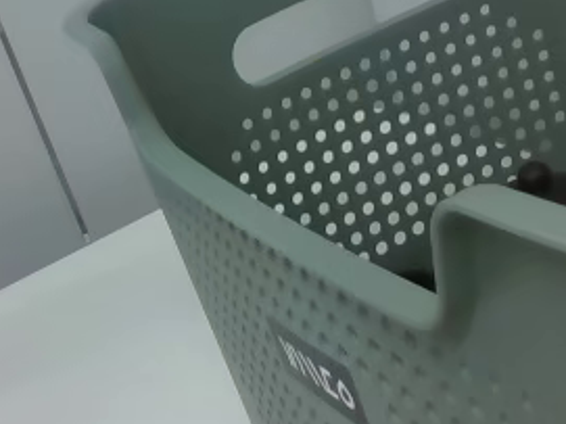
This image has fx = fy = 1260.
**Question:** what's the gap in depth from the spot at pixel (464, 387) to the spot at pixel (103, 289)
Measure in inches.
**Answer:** I'd say 16.9 inches.

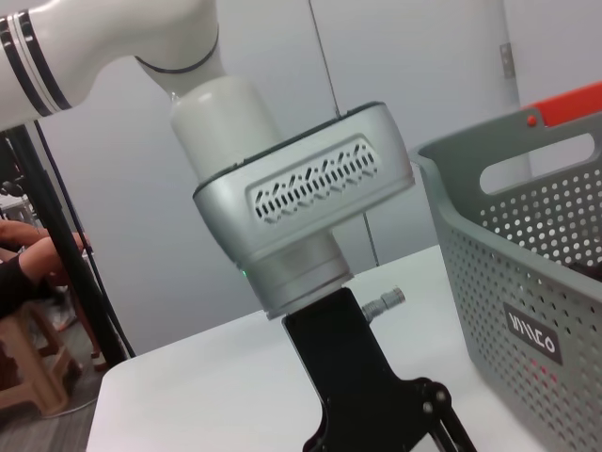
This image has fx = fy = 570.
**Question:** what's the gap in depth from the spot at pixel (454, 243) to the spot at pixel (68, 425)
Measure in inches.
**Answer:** I'd say 72.1 inches.

